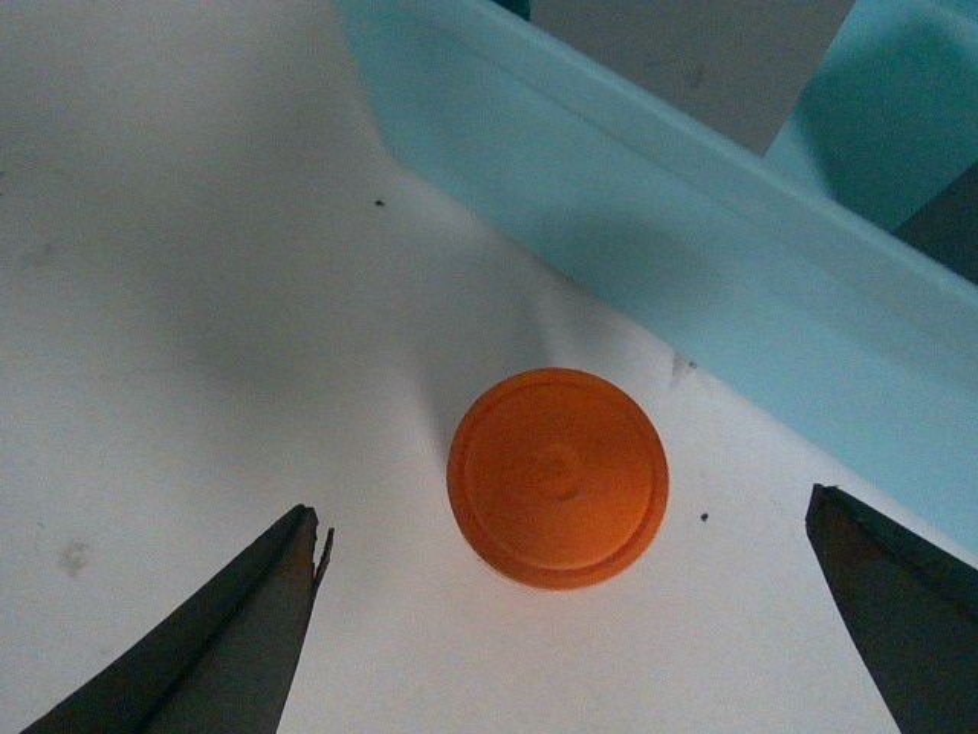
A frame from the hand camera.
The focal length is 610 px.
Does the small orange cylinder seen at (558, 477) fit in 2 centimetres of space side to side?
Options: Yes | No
No
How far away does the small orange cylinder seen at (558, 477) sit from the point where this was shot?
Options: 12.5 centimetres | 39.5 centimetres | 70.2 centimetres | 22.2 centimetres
12.5 centimetres
